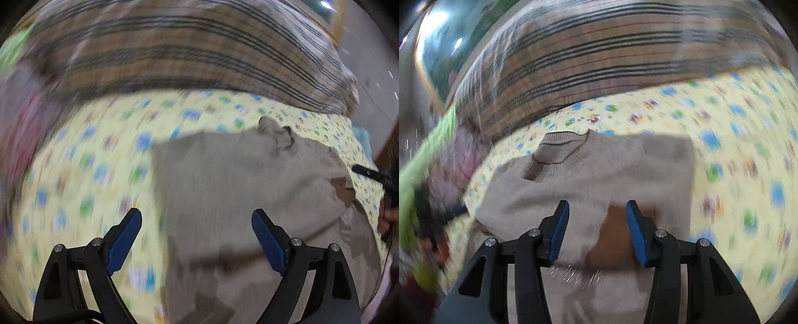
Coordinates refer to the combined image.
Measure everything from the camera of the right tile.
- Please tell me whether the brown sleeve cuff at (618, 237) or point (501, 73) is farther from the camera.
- point (501, 73)
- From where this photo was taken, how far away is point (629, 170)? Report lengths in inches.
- ~8.4 inches
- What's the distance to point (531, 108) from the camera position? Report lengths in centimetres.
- ~43.7 centimetres
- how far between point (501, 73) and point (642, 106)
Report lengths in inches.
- ~16.1 inches
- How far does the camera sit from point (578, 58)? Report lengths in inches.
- ~12.2 inches
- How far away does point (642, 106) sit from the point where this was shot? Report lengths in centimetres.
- ~30.2 centimetres
